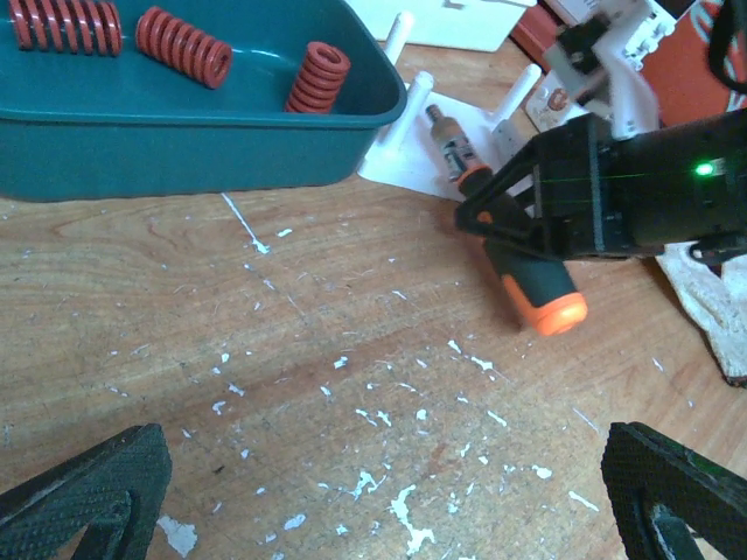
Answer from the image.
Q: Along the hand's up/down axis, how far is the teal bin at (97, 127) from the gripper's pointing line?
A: 5.0 cm up
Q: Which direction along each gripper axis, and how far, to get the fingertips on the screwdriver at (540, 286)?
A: 8.7 cm right, 3.9 cm down, 15.9 cm forward
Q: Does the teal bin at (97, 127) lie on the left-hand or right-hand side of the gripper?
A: left
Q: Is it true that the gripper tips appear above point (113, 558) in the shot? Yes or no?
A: yes
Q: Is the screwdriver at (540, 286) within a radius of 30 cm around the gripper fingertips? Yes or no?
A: yes
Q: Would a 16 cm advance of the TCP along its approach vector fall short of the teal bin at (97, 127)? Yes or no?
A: no
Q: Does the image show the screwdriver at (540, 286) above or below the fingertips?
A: above
